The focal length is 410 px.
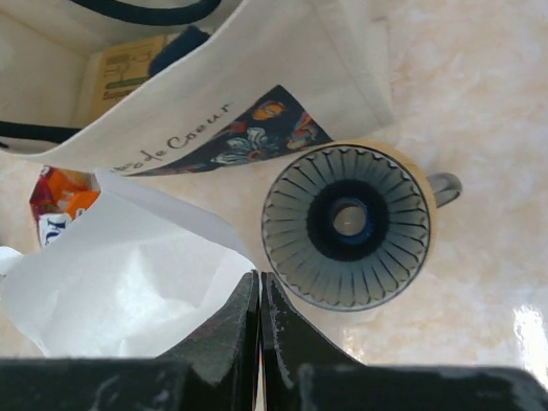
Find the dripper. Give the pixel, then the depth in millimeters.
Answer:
[346, 226], 301 millimeters

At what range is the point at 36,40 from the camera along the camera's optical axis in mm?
397

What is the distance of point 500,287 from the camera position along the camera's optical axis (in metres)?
0.34

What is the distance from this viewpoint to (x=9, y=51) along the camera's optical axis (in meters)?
0.36

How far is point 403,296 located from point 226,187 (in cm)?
21.7

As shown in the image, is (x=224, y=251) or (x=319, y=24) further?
(x=319, y=24)

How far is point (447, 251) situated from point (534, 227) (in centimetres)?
7.2

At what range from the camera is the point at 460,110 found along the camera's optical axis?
1.254 ft

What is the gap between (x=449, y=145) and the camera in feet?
1.25

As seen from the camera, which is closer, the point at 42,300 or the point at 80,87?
the point at 42,300

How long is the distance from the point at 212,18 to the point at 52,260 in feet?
0.94

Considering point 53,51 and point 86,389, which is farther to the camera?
point 53,51

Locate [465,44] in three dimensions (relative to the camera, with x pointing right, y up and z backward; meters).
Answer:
(0.181, 0.152, -0.393)

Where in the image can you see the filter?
[124,273]

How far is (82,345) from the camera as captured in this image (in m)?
0.17

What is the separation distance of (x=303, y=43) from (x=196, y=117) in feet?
0.26

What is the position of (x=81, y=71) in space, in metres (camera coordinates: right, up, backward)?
(-0.202, 0.140, -0.430)

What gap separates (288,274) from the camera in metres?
0.28

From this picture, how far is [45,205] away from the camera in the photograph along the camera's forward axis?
0.46m
